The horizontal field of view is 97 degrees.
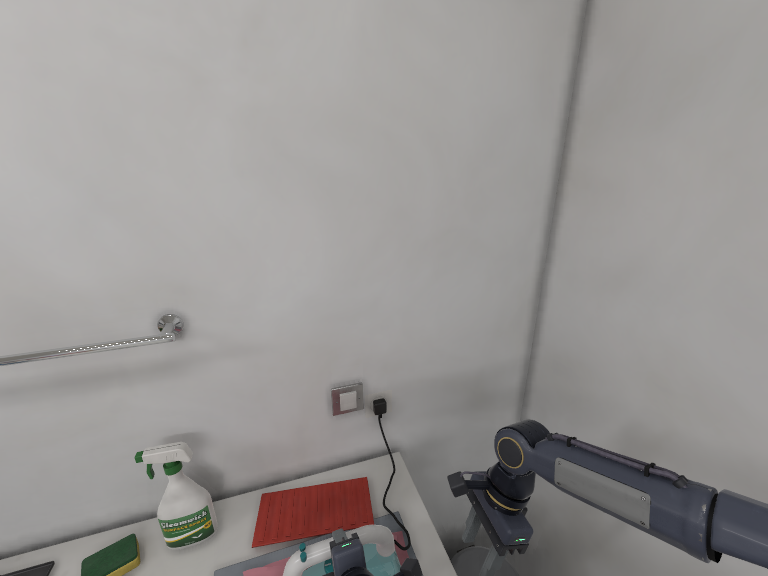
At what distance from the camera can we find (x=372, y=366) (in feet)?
3.00

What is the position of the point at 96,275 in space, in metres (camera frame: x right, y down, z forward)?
(-0.548, -0.024, 0.649)

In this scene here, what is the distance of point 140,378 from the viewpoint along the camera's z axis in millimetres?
736

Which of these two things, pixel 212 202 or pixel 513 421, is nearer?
pixel 212 202

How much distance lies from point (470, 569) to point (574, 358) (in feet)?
2.60

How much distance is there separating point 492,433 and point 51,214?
1.27m

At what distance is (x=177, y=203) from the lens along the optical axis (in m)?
0.65

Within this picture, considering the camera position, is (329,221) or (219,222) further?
(329,221)

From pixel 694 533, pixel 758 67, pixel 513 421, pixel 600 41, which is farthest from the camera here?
pixel 513 421

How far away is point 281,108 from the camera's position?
0.65m

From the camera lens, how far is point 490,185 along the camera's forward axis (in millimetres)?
848

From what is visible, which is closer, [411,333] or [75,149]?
[75,149]

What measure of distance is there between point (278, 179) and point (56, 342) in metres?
0.54

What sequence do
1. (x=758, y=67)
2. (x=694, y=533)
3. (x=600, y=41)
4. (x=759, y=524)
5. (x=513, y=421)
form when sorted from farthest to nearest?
(x=513, y=421) > (x=600, y=41) > (x=758, y=67) > (x=694, y=533) > (x=759, y=524)

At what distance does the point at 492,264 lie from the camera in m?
0.93

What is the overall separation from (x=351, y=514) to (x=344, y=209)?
0.73 metres

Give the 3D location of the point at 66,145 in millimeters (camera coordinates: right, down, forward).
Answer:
(-535, -240, 574)

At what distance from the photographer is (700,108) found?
59.6 centimetres

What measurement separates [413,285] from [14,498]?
1.00 m

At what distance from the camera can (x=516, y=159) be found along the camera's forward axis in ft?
2.78

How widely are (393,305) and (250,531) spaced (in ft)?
2.09

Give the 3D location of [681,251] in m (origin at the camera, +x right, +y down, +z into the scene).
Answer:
(0.568, -0.070, 0.650)

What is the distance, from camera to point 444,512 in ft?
3.99
